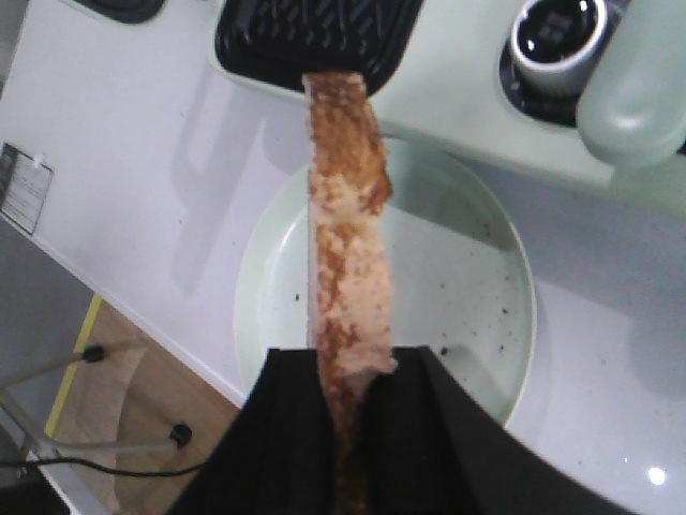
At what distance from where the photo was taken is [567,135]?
0.195 m

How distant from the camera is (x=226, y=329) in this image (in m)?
0.369

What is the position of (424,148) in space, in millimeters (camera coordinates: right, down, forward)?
(43, -49, 269)

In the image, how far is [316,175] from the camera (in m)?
0.089

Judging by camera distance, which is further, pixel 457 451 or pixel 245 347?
pixel 245 347

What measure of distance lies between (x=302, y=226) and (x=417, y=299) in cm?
9.2

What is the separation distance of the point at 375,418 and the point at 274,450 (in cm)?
1.8

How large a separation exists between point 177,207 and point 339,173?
349 mm

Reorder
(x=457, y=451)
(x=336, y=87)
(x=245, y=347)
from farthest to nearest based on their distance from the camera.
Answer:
(x=245, y=347)
(x=336, y=87)
(x=457, y=451)

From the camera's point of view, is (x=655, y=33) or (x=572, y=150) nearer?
(x=655, y=33)

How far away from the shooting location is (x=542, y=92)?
198 mm

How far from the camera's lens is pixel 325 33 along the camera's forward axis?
0.272m

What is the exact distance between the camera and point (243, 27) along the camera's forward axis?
307 millimetres

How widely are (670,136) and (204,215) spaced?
316 mm

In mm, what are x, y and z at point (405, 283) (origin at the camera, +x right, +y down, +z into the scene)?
(36, 21, 285)

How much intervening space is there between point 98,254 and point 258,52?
0.866 feet

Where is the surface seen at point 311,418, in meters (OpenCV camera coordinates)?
(-0.005, 0.028, 0.086)

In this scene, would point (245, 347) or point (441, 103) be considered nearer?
point (441, 103)

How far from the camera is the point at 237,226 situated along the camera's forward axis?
375mm

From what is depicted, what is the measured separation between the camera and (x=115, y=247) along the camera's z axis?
0.452 metres

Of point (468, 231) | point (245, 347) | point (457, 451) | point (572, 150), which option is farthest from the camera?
point (245, 347)

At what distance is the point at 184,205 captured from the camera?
1.343 feet

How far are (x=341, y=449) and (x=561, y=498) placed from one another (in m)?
0.037
